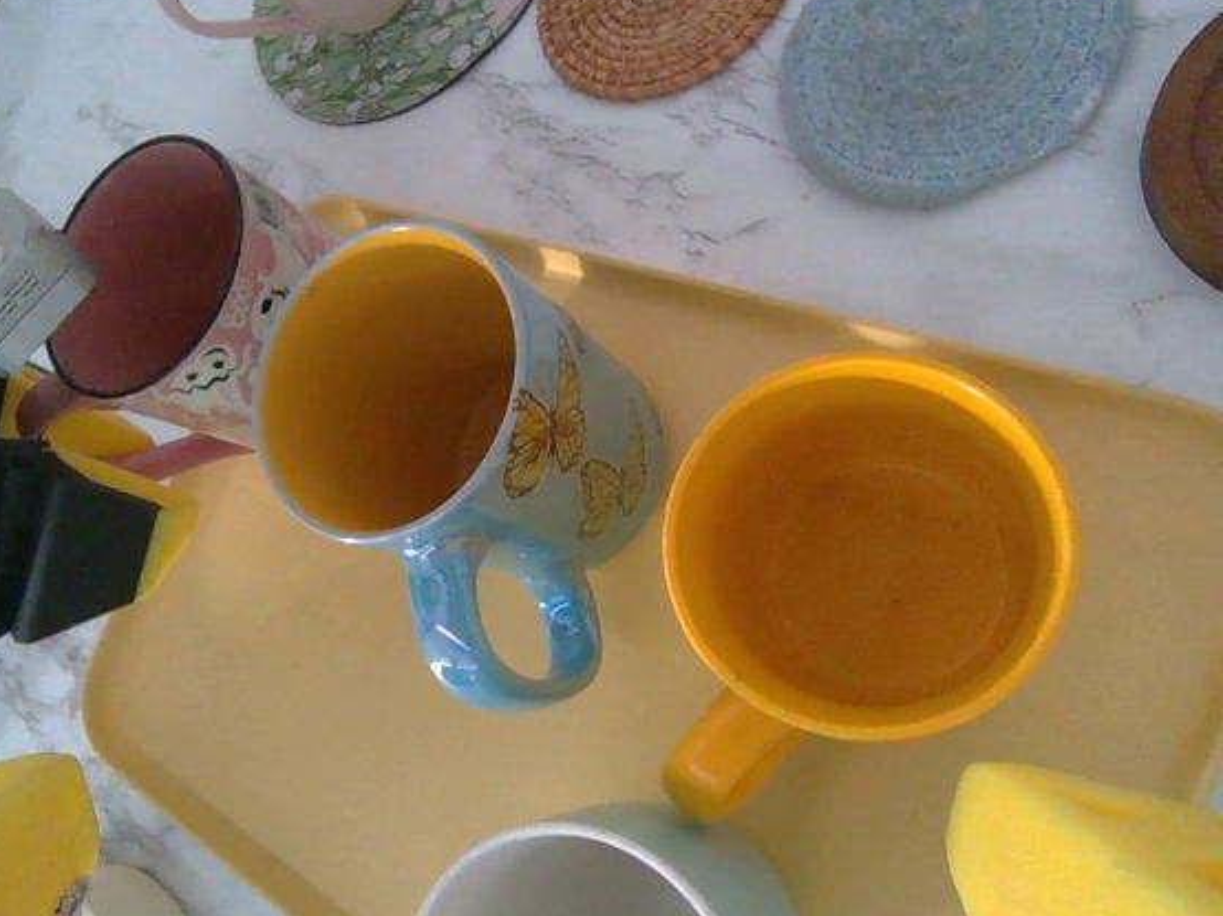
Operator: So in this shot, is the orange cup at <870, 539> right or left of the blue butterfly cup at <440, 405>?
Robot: right
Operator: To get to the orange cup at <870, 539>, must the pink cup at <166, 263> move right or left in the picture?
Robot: right
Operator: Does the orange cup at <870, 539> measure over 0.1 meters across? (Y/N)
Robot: N.
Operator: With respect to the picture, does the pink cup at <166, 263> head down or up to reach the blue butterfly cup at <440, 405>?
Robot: down
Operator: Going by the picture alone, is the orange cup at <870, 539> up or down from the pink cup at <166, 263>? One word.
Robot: down
